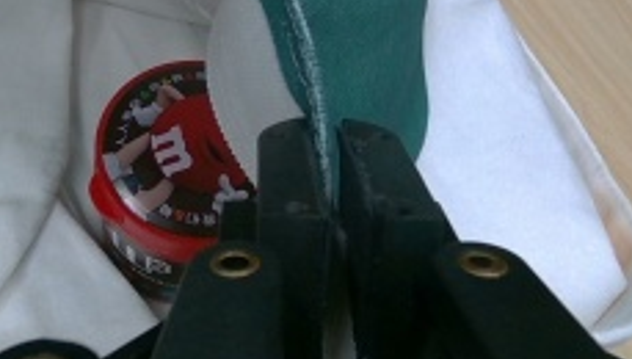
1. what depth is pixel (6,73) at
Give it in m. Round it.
approx. 0.23m
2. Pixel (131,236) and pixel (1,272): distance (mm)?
approx. 59mm
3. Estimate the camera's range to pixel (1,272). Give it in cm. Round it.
approx. 20cm
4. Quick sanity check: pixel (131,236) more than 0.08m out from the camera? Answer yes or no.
yes
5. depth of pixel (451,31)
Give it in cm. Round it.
approx. 22cm
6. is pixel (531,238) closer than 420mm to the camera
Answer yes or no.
yes
